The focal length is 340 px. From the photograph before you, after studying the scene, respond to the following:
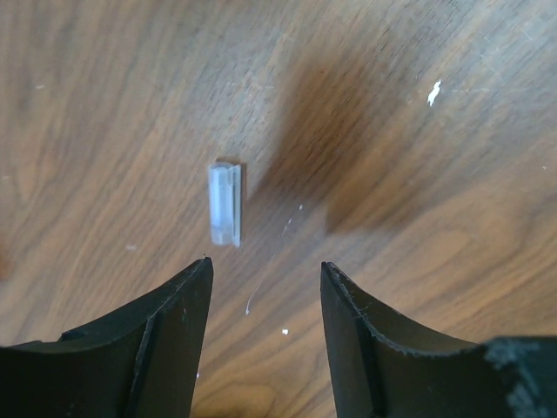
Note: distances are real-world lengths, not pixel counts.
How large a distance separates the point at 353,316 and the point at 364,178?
3.04 inches

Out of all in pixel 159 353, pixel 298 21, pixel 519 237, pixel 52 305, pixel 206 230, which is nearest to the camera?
pixel 159 353

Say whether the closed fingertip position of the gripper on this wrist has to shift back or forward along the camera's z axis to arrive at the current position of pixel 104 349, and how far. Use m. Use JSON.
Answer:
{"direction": "back", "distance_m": 0.089}

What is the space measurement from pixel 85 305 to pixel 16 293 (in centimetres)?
5.6

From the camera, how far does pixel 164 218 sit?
0.180 meters

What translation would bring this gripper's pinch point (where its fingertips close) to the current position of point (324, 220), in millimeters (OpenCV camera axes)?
(27, -20, 14)

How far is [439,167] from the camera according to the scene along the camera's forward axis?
140 millimetres

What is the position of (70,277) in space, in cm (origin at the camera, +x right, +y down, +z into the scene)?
(-13.9, 4.3, 21.9)

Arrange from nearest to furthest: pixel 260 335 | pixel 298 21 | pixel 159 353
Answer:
pixel 159 353 < pixel 298 21 < pixel 260 335

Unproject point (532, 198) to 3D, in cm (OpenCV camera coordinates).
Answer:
(10.3, -0.5, 13.9)

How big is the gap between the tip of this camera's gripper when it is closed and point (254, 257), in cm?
3.4

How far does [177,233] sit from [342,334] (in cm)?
11.9

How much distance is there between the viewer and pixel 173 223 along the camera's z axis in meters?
0.181

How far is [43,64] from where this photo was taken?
0.497 ft

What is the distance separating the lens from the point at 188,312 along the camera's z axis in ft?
0.361

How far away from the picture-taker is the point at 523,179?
0.136 metres

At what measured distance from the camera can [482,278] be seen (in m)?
0.161

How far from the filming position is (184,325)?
0.347 feet

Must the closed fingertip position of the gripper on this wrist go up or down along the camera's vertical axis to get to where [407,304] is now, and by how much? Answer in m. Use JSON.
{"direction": "down", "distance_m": 0.024}

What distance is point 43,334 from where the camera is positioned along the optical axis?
0.258m

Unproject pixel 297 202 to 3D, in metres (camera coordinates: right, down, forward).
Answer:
(0.006, -0.004, 0.160)

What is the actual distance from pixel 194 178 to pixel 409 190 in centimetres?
10.0

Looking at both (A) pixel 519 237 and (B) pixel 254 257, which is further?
(B) pixel 254 257

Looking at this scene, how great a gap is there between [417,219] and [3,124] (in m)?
0.210

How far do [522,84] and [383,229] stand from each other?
0.077m

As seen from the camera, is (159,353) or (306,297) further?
(306,297)

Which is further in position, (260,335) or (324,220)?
(260,335)
